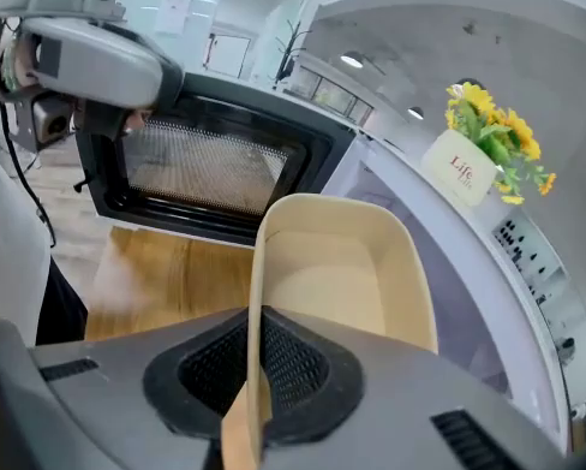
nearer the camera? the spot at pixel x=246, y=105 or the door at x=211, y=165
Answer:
The spot at pixel x=246, y=105.
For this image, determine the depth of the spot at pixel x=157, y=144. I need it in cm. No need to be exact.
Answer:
16cm.
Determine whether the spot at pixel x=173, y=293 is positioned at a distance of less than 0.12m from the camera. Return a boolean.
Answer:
False
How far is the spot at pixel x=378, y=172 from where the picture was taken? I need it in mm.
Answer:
189mm.
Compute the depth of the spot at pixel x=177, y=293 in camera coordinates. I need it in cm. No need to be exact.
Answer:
23cm.
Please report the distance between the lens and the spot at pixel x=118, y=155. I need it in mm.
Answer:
157mm.
